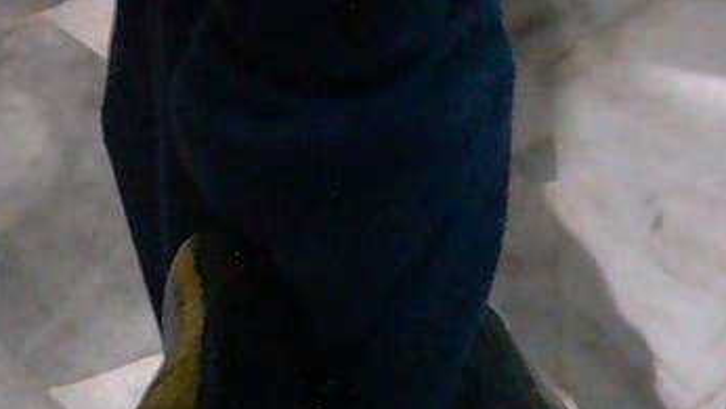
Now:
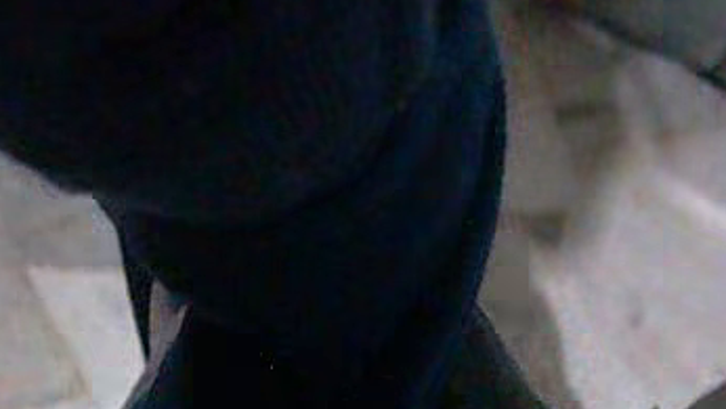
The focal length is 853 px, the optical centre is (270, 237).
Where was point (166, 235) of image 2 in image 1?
on the gripper
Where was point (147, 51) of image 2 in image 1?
moved
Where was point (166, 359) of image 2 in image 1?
on the gripper
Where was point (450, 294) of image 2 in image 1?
on the gripper
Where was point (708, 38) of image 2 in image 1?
out of view
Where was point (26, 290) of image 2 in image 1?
out of view
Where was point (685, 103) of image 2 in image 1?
out of view
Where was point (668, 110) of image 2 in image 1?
out of view
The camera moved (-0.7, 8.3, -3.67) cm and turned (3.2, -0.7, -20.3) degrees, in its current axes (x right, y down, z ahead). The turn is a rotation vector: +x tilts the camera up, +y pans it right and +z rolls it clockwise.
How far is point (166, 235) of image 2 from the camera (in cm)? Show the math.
Match in image 1: it moves with the camera, so can't triangulate
Depth by eye ≈ 6.2 cm
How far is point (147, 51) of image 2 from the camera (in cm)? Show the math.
Match in image 1: it moved, so can't triangulate
Depth by eye ≈ 5.8 cm
